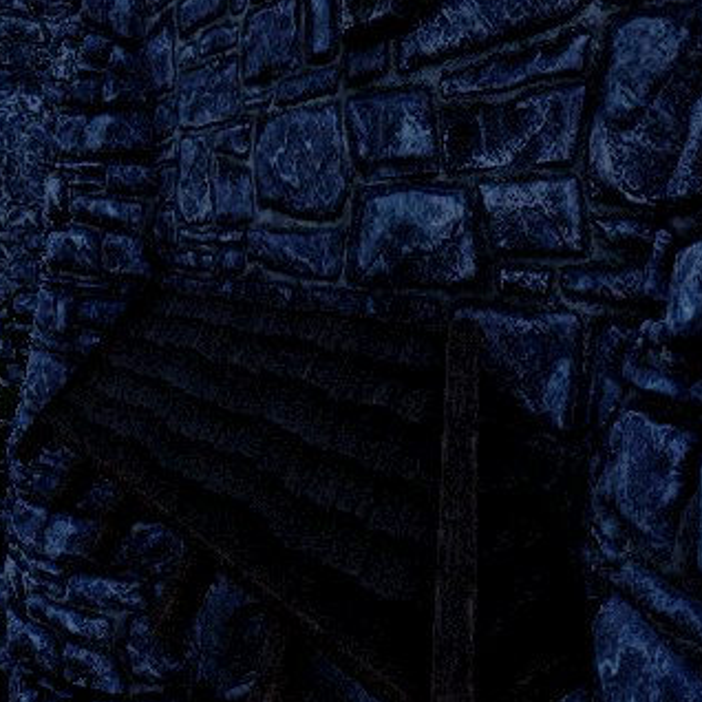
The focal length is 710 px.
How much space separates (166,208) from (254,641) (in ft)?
13.7

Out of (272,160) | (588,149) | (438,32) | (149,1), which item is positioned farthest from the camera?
(149,1)

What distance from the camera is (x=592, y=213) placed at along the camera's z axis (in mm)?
2943

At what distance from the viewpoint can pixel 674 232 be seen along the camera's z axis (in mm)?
2569

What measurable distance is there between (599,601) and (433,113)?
2529mm

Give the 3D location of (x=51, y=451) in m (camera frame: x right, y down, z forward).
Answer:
(-3.08, 1.00, 8.10)

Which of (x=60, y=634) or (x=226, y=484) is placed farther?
(x=60, y=634)

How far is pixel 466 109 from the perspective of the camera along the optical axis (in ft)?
11.5

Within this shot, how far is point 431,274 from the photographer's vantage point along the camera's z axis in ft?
12.8

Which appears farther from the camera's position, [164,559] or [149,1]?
[164,559]

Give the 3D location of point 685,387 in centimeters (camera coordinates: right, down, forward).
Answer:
(114, 12, 229)

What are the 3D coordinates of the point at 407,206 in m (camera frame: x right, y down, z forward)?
(0.34, -0.85, 4.00)

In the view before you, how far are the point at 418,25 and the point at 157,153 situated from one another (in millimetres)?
4022

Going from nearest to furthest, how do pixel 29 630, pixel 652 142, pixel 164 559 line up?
pixel 652 142 → pixel 164 559 → pixel 29 630

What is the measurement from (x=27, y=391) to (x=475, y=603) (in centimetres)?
696

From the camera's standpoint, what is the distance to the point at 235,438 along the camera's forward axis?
15.0 ft

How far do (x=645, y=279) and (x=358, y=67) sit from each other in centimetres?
240

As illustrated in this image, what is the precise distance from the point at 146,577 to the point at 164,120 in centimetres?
453

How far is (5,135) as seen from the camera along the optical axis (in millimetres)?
16884

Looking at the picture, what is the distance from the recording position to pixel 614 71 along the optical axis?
9.03ft

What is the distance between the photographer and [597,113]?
9.37 feet

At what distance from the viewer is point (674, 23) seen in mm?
2506

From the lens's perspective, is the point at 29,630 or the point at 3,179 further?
the point at 3,179
